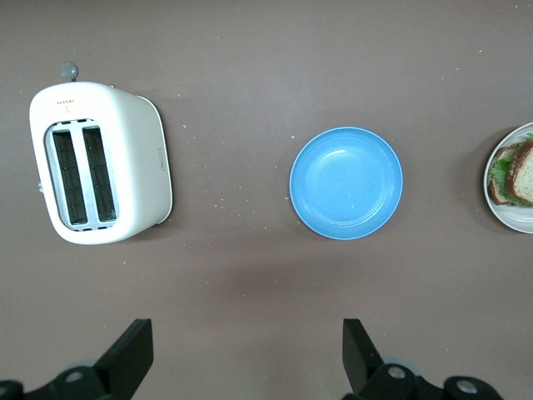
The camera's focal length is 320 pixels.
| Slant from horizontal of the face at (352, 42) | 0° |
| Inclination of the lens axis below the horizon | 81° |
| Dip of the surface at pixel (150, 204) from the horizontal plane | 90° |
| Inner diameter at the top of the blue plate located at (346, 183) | 19 centimeters |
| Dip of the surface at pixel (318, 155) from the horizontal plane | 9° |
